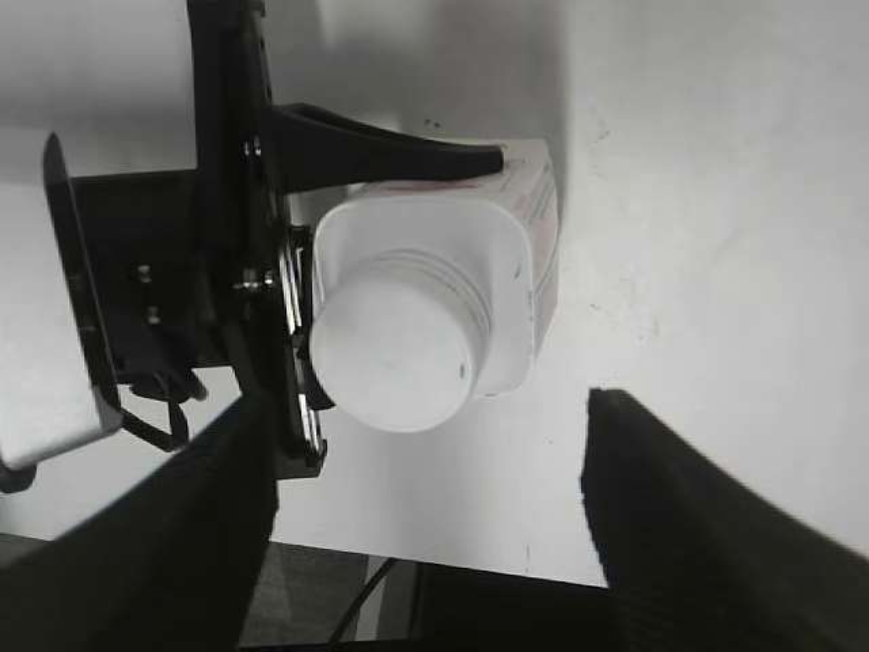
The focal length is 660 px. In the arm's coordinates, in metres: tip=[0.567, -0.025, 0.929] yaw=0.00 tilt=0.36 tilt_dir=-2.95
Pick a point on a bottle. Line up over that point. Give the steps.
Bottle: pixel (523, 260)
Where the gripper would land: (481, 346)
Error right in the picture: about 0.003 m
Error up in the picture: about 0.011 m
Picture right, in the arm's axes = (cos(yaw), sin(yaw)) = (cos(0.00), sin(0.00)) = (1.000, 0.000)
Picture up, in the arm's axes = (-sin(yaw), cos(yaw)) = (0.000, 1.000)
Move = error right * picture right + error up * picture up = 0.003 * (1.000, 0.000) + 0.011 * (0.000, 1.000) = (0.003, 0.011) m
Target = tip + move = (0.567, -0.025) + (0.003, 0.011) = (0.570, -0.014) m
Length of the move = sqrt(0.003^2 + 0.011^2) = 0.011 m
Lined up before moving (within 0.02 m)? 0.011 < 0.02, so yes
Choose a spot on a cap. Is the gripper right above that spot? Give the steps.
Cap: pixel (395, 356)
Where the gripper would land: (481, 346)
Error right in the picture: about -0.018 m
Error up in the picture: about -0.002 m
Picture right, in the arm's axes = (cos(yaw), sin(yaw)) = (cos(0.00), sin(0.00)) = (1.000, 0.000)
Picture up, in the arm's axes = (-sin(yaw), cos(yaw)) = (0.000, 1.000)
Move = error right * picture right + error up * picture up = -0.018 * (1.000, 0.000) + (-0.002) * (0.000, 1.000) = (-0.018, -0.002) m
Target = tip + move = (0.567, -0.025) + (-0.018, -0.002) = (0.549, -0.027) m
Length of the move = sqrt((-0.018)^2 + (-0.002)^2) = 0.018 m
Lined up (within 0.02 m)? 0.018 < 0.02, so yes
